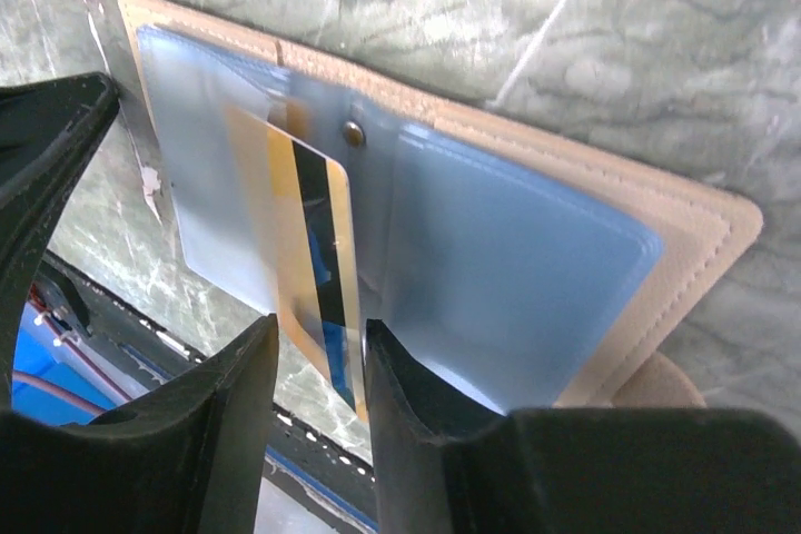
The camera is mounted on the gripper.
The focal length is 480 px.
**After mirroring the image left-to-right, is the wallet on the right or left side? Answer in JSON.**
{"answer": "left"}

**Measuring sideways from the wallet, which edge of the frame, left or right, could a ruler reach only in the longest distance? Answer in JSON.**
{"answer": "left"}

